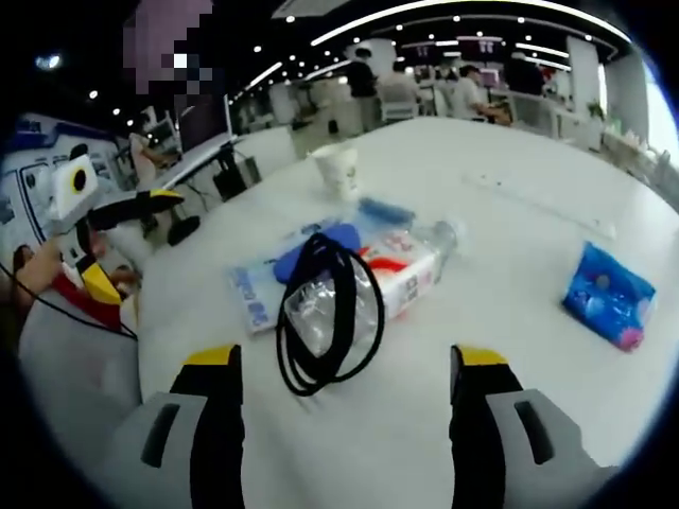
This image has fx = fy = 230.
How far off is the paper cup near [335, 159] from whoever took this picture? 31 centimeters.
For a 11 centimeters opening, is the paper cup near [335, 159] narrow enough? Yes.
